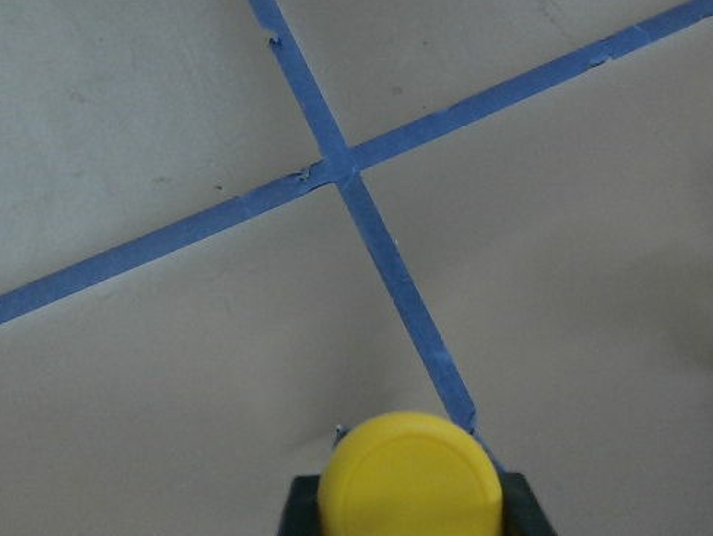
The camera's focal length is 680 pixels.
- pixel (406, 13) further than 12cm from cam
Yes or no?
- yes
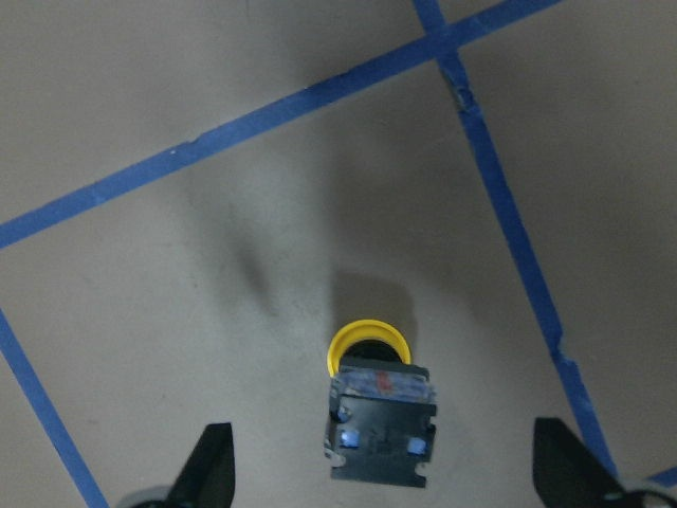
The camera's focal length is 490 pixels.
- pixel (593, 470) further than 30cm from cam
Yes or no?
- no
